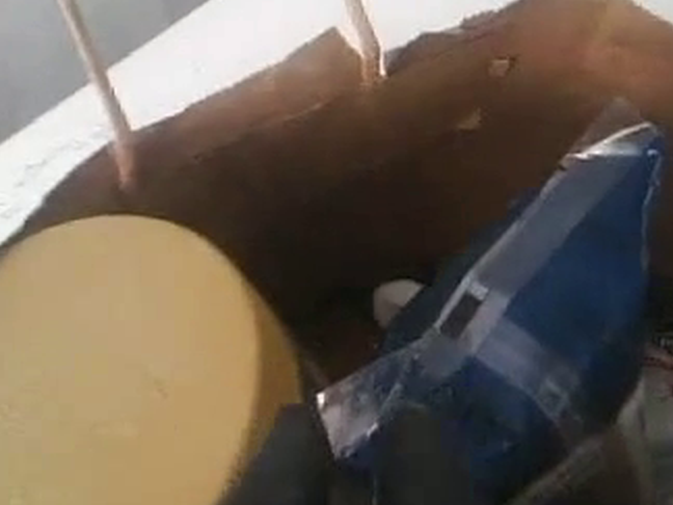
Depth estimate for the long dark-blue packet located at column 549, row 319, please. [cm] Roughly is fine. 21 centimeters.
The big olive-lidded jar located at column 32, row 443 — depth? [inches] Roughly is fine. 7 inches.
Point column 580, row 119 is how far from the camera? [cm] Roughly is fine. 30 centimeters.
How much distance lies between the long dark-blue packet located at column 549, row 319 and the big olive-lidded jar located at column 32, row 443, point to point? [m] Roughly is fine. 0.10 meters.
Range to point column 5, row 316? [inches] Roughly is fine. 8 inches.
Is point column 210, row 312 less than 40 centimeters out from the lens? Yes.
